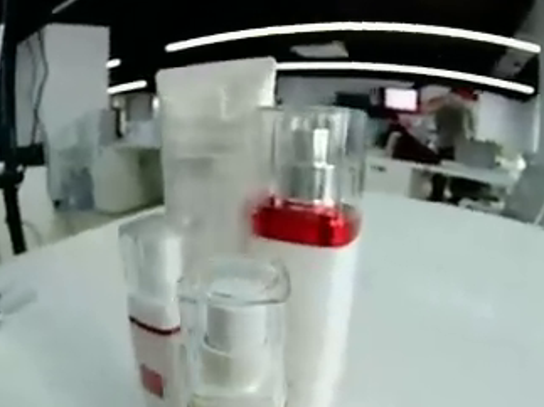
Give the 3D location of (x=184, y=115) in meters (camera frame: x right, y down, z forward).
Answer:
(-0.036, -0.039, 0.147)

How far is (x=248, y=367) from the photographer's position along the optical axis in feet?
0.263

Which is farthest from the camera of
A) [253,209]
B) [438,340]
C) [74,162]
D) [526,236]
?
[74,162]

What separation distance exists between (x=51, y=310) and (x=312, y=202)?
285mm

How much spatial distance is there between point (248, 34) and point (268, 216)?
5129 mm

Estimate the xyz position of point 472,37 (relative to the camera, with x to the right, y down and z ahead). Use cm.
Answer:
(263.6, -230.6, 382.1)

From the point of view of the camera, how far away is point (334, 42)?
15.695ft

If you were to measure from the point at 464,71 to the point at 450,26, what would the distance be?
0.714 meters

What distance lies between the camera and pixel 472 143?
3.400 m

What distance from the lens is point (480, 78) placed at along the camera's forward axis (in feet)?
13.614

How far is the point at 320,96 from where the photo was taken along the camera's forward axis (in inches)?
197.79

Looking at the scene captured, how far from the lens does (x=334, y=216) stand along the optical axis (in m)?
0.121

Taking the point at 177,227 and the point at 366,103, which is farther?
the point at 366,103

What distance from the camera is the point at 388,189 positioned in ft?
7.023

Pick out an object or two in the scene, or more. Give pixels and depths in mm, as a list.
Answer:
- small pump bottle [236, 397]: 79 mm
- red-collared spray bottle [307, 281]: 115 mm
- tall frosted tube [214, 147]: 143 mm
- short red-banded bottle [150, 315]: 128 mm

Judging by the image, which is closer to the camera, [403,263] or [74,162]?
[403,263]

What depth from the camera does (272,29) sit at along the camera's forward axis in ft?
14.842

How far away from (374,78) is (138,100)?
3.261 meters
